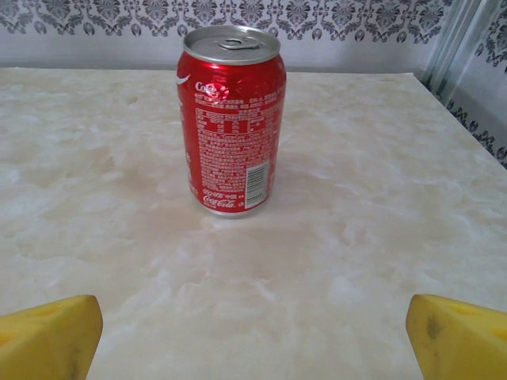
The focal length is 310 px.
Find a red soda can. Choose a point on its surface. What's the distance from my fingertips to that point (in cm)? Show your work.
Where the fingertips would meet: at (255, 311), depth ≈ 9.3 cm
Red soda can: at (233, 119), depth ≈ 17.2 cm
Ahead = object depth - fingertip depth = 17.2 - 9.3 = 7.9 cm
Right of the fingertips ≈ -1.2 cm
Down from the fingertips ≈ -7.6 cm
Straight-line distance = √(ahead² + right² + down²) = √(7.9² + (-1.2)² + (-7.6)²) = 11.0 cm
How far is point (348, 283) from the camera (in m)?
0.199
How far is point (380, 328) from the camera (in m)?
0.179
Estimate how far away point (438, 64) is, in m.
0.446
